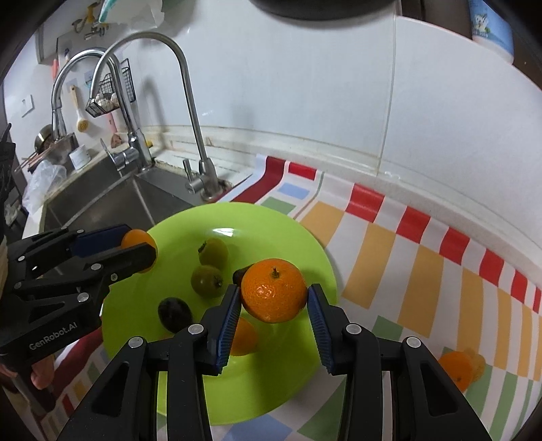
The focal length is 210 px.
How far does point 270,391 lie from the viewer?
0.106 meters

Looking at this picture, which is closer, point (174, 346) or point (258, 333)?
point (174, 346)

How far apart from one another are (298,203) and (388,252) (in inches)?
4.94

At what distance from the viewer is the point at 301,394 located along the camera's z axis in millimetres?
115

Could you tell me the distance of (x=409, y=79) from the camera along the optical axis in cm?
13.7

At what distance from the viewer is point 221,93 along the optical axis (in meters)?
0.289

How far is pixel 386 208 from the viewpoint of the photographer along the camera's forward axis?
9.03 inches

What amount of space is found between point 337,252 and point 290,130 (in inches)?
7.27

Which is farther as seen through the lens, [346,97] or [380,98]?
[346,97]

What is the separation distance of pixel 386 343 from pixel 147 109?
681mm

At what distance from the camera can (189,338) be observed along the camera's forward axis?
70 mm

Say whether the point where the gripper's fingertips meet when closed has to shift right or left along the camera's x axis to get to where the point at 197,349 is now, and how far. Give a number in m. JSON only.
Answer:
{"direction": "left", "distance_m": 0.031}

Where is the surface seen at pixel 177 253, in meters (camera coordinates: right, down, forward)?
(-0.103, 0.021, 0.205)

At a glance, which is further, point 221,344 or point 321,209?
point 321,209

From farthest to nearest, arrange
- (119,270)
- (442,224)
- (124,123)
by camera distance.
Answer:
(124,123)
(442,224)
(119,270)

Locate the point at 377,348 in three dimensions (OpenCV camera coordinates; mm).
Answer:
(39, 43, 64)

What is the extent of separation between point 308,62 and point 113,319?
347 millimetres

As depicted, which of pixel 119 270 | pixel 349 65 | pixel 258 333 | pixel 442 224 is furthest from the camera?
pixel 442 224

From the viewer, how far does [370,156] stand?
22.9cm

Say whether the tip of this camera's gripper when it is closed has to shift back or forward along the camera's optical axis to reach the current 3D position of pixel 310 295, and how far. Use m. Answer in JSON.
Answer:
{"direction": "back", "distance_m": 0.018}

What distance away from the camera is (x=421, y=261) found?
0.612ft

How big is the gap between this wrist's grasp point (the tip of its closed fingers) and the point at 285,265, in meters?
0.021

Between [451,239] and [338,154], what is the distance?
0.185 m

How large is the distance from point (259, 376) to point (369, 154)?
258mm

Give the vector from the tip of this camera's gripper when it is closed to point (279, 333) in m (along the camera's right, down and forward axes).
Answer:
(0.003, 0.038, 0.014)

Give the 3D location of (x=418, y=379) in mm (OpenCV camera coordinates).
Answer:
(48, 49, 45)

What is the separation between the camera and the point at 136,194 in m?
0.360
